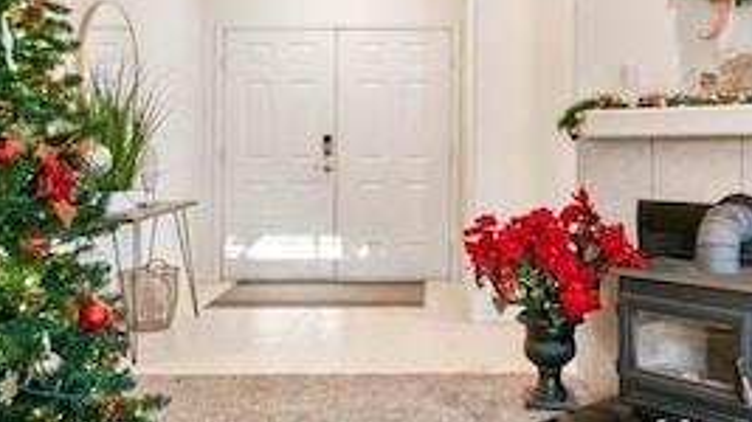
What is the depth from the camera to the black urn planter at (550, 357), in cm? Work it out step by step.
Opposite edges: (550, 319), (547, 411)
True size across the line of sight ≈ 34.5 cm
Size in the image = √((550 − 547)² + (411 − 319)²) = 92 px
Focal length ≈ 740 px
Depth = focal length × true size / size in the image = 740 × 34.5 / 92 = 277.5 cm
